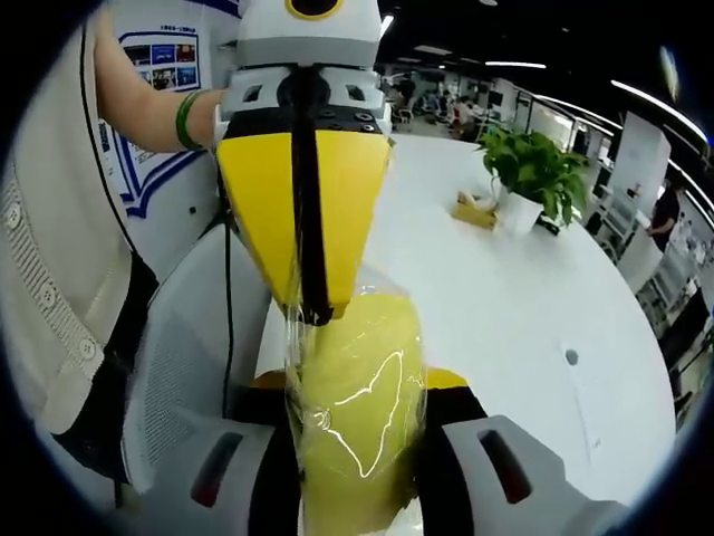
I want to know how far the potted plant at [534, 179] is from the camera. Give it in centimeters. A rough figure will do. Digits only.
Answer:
45
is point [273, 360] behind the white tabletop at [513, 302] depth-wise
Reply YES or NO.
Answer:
NO
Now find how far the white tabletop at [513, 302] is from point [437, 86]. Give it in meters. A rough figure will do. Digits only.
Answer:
5.85
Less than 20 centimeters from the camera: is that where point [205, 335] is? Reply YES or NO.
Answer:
NO
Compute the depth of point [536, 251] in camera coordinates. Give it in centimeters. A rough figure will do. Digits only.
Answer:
55
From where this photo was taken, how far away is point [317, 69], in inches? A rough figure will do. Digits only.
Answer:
3
